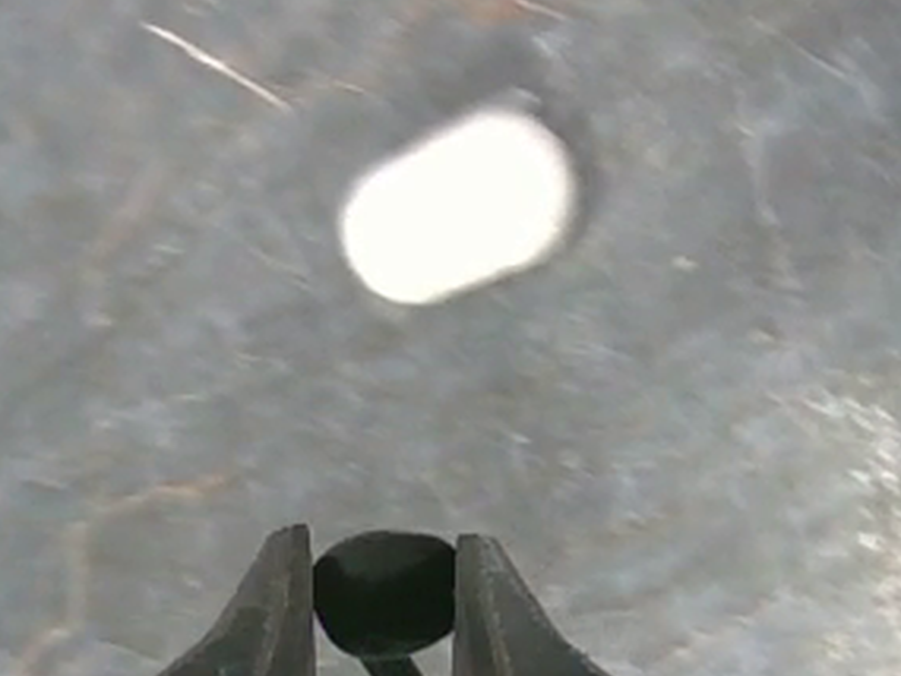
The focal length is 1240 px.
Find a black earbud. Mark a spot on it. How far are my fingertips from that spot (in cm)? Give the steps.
Where the fingertips would meet: pixel (392, 566), depth ≈ 14.9 cm
Black earbud: pixel (384, 582), depth ≈ 13.3 cm
Ahead = object depth - fingertip depth = 13.3 - 14.9 = -1.6 cm
Right of the fingertips ≈ -0.1 cm
Down from the fingertips ≈ -0.1 cm
Total distance = √(ahead² + right² + down²) = √((-1.6)² + (-0.1)² + (-0.1)²) = 1.6 cm
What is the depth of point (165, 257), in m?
0.41
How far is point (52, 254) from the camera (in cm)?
44.3
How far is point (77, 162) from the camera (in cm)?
43.3
